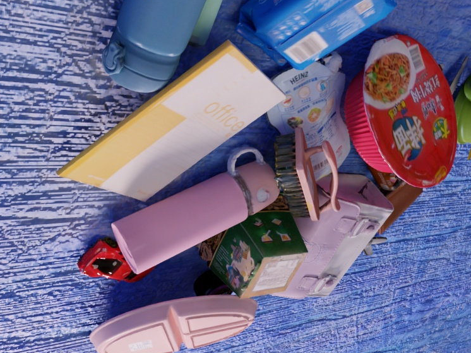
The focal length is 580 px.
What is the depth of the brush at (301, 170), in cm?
72.2
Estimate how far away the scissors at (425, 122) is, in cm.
85.5
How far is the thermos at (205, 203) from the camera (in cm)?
68.9
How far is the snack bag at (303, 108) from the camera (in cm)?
72.3
